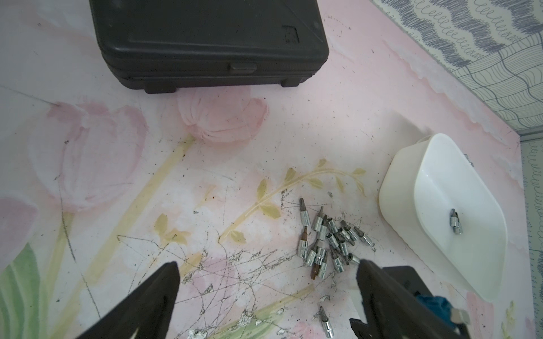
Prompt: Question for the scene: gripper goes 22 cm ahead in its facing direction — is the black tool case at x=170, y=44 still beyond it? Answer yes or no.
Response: No

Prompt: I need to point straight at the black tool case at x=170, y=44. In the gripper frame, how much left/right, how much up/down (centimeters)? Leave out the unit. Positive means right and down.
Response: (-8.0, -10.1)

